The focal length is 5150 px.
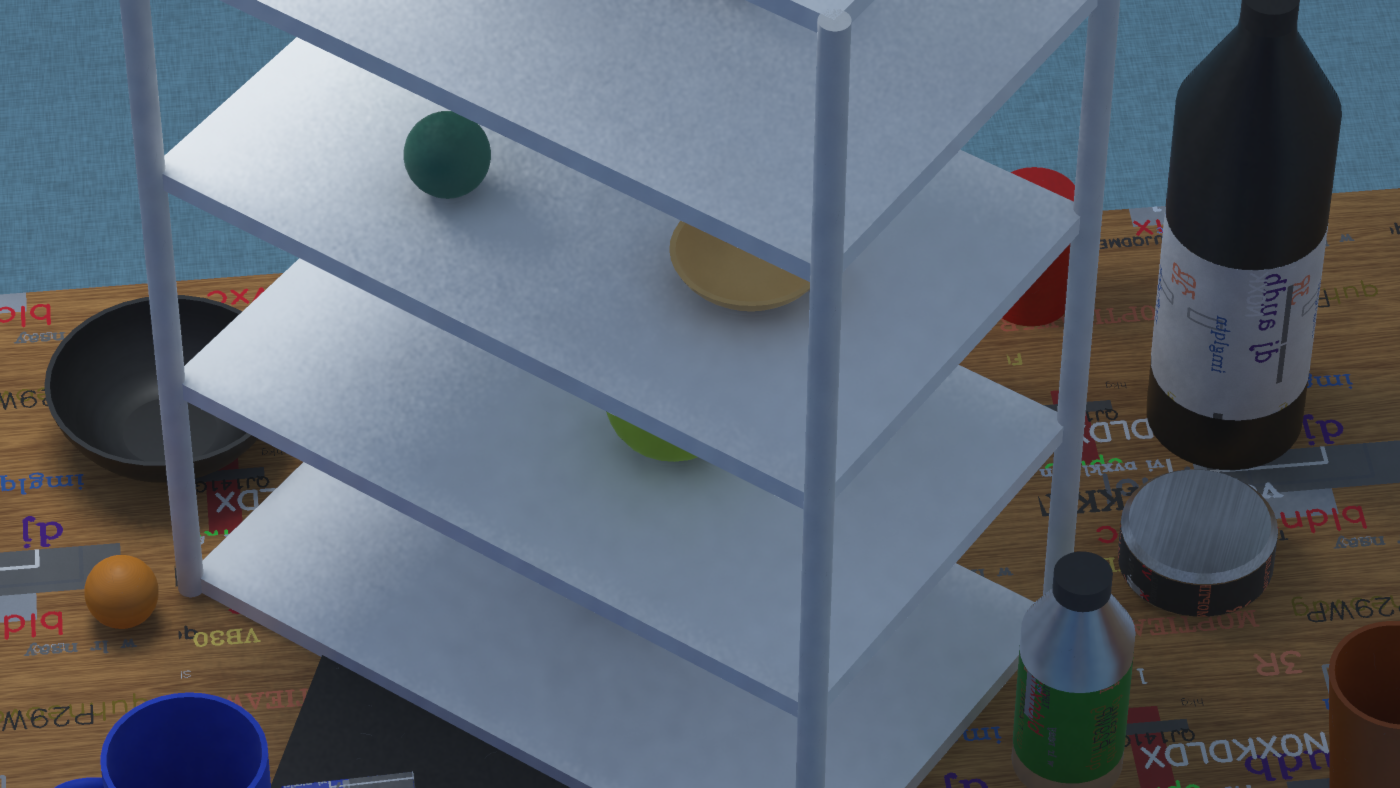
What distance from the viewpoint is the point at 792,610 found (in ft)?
8.436

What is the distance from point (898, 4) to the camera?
96.01 inches

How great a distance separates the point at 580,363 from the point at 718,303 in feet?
0.239

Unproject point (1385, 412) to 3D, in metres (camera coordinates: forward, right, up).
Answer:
(2.896, 0.385, -0.010)

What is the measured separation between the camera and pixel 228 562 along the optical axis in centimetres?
279.5

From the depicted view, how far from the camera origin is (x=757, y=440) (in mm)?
2446

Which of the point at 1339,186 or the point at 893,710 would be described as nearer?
the point at 893,710

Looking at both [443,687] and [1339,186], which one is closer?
[443,687]

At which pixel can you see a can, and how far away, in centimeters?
(1197, 543), 277.7 centimeters

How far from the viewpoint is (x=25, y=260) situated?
3.910 m

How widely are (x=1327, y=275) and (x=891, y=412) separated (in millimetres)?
586

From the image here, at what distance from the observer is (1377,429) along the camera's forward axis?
113.65 inches

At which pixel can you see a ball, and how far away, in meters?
(121, 591), 2.749 meters

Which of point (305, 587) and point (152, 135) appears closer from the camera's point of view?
point (152, 135)

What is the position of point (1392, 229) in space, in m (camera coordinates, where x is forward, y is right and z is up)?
(3.000, 0.403, 0.096)

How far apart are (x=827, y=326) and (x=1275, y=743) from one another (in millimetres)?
515

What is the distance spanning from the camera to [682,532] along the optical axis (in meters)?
2.608

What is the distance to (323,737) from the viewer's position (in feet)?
8.926

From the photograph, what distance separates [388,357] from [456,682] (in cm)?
18.0
